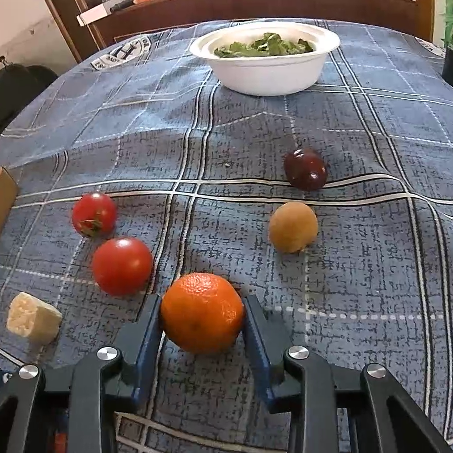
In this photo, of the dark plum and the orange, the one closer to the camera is the orange.
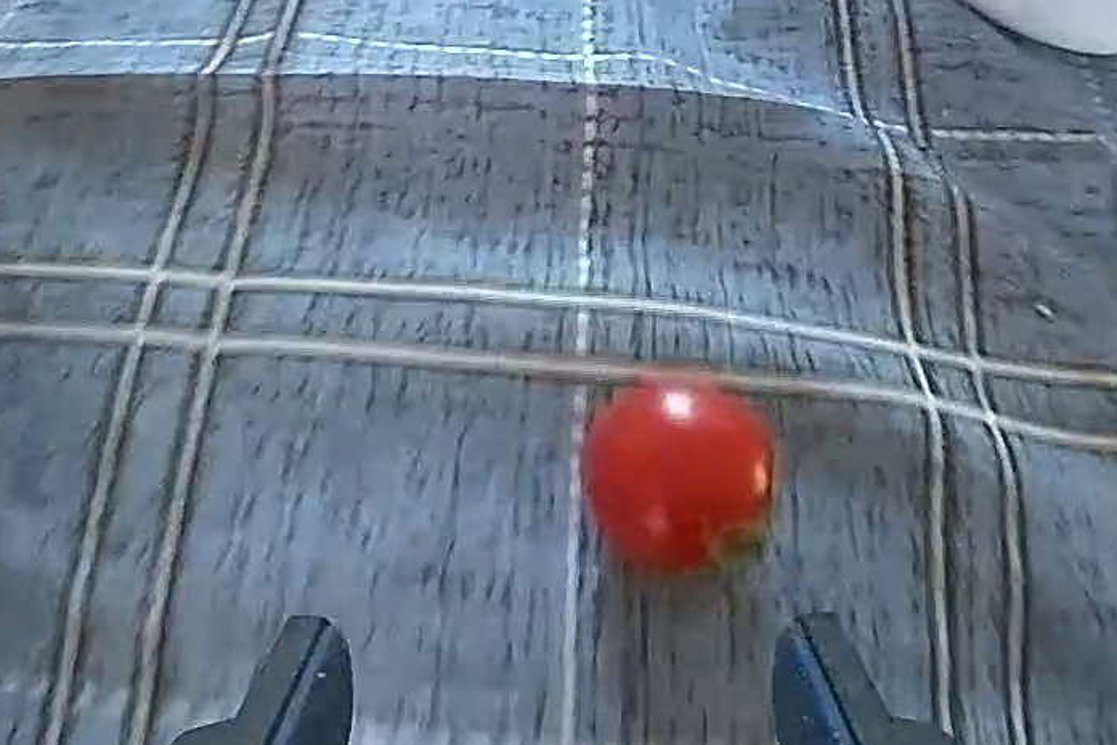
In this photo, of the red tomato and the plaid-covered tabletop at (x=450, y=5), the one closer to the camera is the red tomato.
